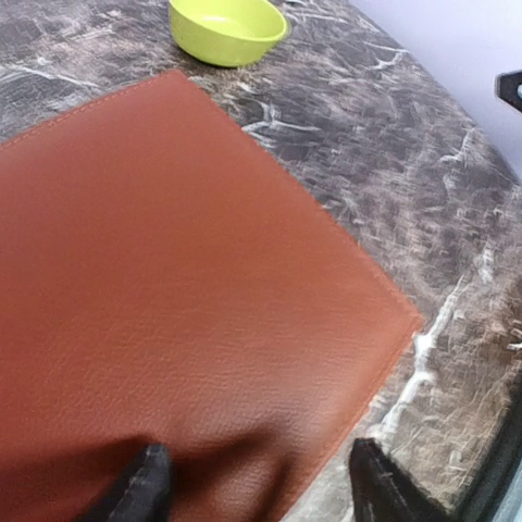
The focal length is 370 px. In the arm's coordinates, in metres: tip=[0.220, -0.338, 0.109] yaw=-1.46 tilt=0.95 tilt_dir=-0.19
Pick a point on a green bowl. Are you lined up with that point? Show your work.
Green bowl: pixel (233, 38)
Where the gripper would land, going straight down: (245, 458)
Gap right in the picture ≈ 0.004 m
Gap up in the picture ≈ 0.285 m
Picture right, in the arm's axes = (cos(yaw), sin(yaw)) = (cos(-1.46), sin(-1.46)) = (0.111, -0.994)
Picture up, in the arm's axes = (-sin(yaw), cos(yaw)) = (0.994, 0.111)
Move = gap right · picture right + gap up · picture up = 0.004 · (0.111, -0.994) + 0.285 · (0.994, 0.111) = (0.284, 0.028) m
Goal = tip + move = (0.220, -0.338) + (0.284, 0.028) = (0.504, -0.310) m
Length of the move = √(0.284² + 0.028²) = 0.285 m
Lined up (within 0.02 m)? 0.285 ≥ 0.02, so no
